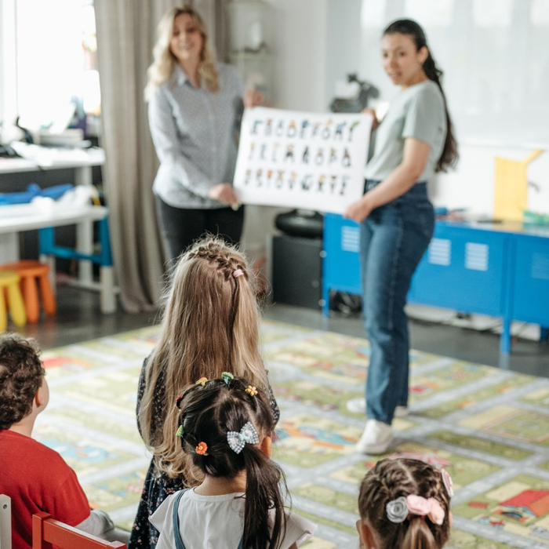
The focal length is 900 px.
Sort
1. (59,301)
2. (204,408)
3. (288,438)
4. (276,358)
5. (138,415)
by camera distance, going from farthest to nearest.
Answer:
(59,301), (276,358), (288,438), (138,415), (204,408)

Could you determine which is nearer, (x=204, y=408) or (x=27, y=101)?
(x=204, y=408)

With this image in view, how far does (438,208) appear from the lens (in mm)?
5000

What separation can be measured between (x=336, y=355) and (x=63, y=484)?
2.80 metres

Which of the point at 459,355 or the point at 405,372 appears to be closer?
the point at 405,372

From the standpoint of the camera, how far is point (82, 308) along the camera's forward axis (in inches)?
215

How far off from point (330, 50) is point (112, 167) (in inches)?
58.7

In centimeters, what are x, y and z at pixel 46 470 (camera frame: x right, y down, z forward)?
(-44, 38, 174)

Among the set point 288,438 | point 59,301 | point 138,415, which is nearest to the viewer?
point 138,415

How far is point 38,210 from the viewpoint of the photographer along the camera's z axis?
5066 millimetres

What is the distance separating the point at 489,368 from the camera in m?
4.30

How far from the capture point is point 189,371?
1.90 metres

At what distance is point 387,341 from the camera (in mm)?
3180

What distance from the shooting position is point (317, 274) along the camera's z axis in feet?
17.7

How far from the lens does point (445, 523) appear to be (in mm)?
1298

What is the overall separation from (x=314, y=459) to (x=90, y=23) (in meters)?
4.01

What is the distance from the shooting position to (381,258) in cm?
312

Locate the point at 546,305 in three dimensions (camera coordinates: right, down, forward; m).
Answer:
(1.34, 0.15, 4.44)

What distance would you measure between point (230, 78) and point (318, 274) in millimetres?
1762

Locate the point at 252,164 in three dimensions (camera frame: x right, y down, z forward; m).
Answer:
(-0.10, -0.49, 4.05)

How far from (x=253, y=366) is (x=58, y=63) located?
15.1 ft

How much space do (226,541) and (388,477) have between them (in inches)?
13.6

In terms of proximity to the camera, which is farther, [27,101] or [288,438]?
[27,101]
